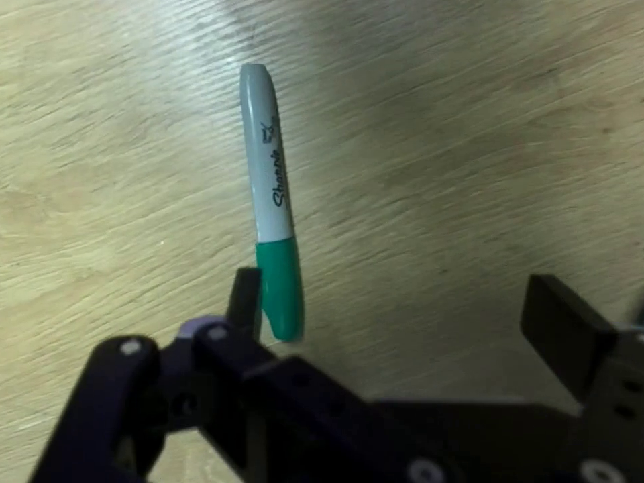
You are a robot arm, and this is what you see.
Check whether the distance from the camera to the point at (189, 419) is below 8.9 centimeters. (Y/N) N
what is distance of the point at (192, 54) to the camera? 24.6 centimeters
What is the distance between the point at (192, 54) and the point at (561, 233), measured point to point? 21.0 centimeters
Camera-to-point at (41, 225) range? 25.4 centimeters
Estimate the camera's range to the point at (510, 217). 26.2 centimeters
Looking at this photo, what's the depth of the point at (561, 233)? 26.4 centimeters
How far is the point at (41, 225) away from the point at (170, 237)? 6.9 centimeters
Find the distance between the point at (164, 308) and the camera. 26.3 centimeters
